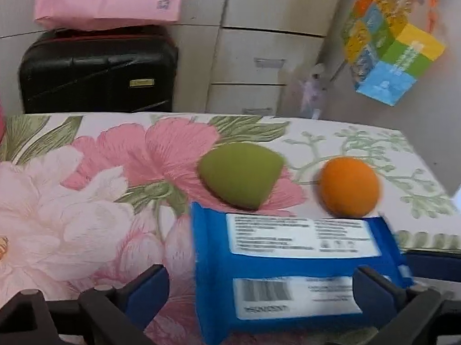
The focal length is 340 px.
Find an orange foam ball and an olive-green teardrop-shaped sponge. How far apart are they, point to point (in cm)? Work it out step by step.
Orange foam ball: pixel (349, 186), depth ~ 21.8 cm
Olive-green teardrop-shaped sponge: pixel (240, 175), depth ~ 19.9 cm
Gap in the image plane ~ 7.1 cm
Depth gap = 21.8 - 19.9 = 1.9 cm
Straight-line distance = sqrt(gap in the image plane**2 + depth gap**2) = sqrt(7.1**2 + 1.9**2) = 7.3 cm
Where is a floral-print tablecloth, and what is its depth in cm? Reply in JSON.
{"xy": [63, 219], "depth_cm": 17.6}
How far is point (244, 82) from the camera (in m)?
1.011
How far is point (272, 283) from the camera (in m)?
0.164
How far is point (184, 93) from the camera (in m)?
0.963
